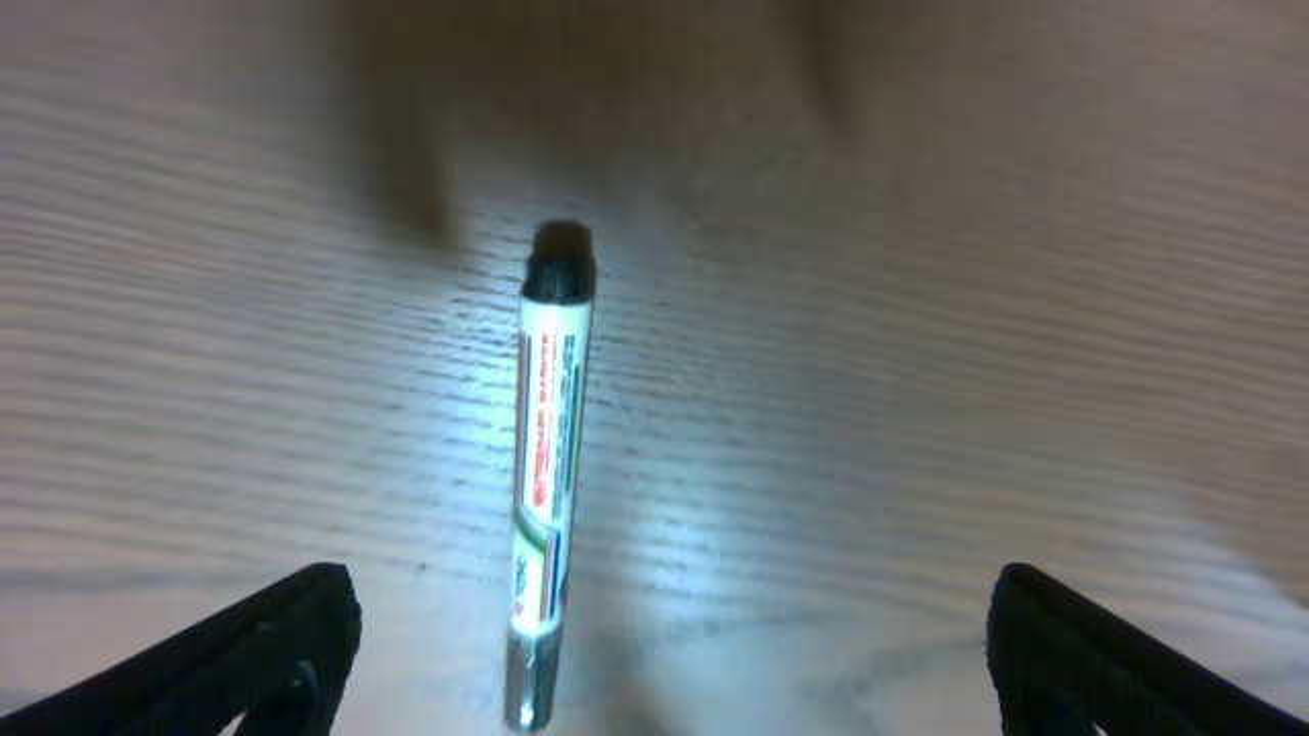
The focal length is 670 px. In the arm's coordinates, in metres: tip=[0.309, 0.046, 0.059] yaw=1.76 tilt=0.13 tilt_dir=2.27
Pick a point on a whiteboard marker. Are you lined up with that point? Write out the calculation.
Whiteboard marker: pixel (553, 338)
Spot straight below the gripper: (621, 390)
Offset right in the image ≈ -0.015 m
Offset up in the image ≈ 0.020 m
Image right, in the arm's axes = (cos(yaw), sin(yaw)) = (cos(1.76), sin(1.76)) = (-0.188, 0.982)
Image up, in the arm's axes = (-sin(yaw), cos(yaw)) = (-0.982, -0.188)
Move = offset right × image right + offset up × image up = -0.015 × (-0.188, 0.982) + 0.020 × (-0.982, -0.188) = (-0.017, -0.018) m
Target = tip + move = (0.309, 0.046) + (-0.017, -0.018) = (0.292, 0.028) m
Distance to move = √((-0.017)² + (-0.018)²) = 0.025 m
Lined up (within 0.02 m)? 0.025 ≥ 0.02, so no
